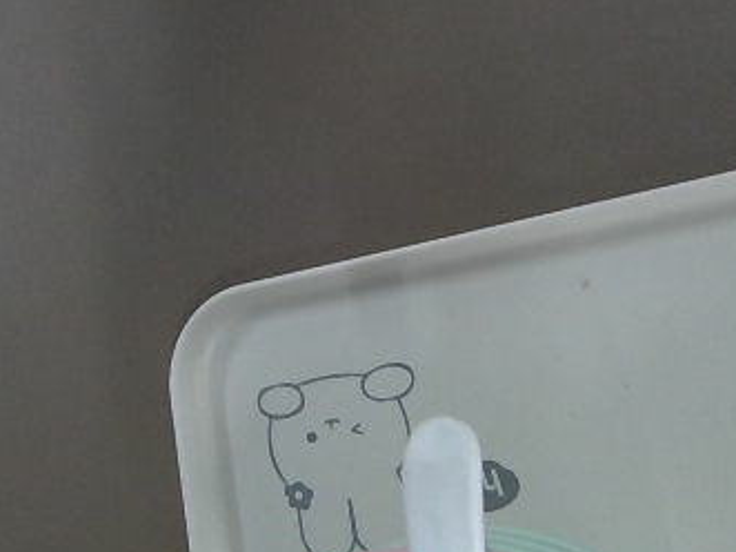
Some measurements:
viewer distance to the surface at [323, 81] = 0.368 m
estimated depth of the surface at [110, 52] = 0.407 m
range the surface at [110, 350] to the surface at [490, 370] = 0.153 m
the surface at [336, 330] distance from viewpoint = 0.358 m
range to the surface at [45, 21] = 0.422 m
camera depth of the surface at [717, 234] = 0.312 m
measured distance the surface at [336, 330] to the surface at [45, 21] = 0.188 m
